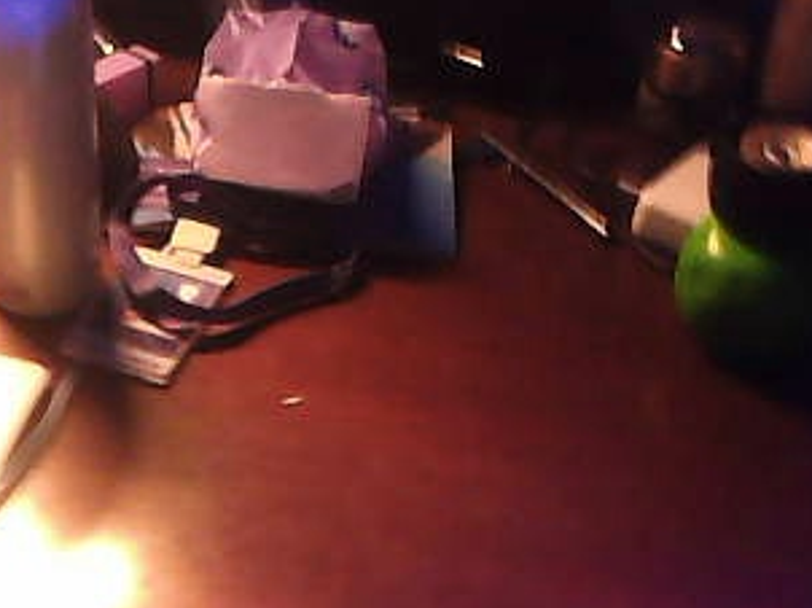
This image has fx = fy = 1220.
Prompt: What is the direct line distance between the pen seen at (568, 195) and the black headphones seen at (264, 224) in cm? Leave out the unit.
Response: 20.0

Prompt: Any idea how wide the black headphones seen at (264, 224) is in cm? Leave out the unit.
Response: 14.1

